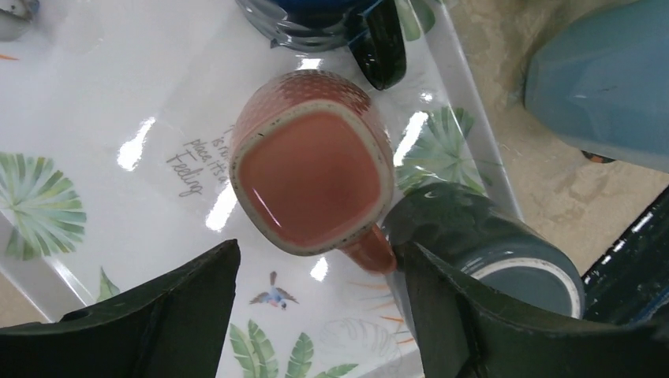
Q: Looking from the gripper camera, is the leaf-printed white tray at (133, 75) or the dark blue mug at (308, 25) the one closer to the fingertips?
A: dark blue mug
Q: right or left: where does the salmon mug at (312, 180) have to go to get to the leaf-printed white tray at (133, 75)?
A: left
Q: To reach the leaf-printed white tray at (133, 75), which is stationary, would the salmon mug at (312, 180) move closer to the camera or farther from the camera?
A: farther
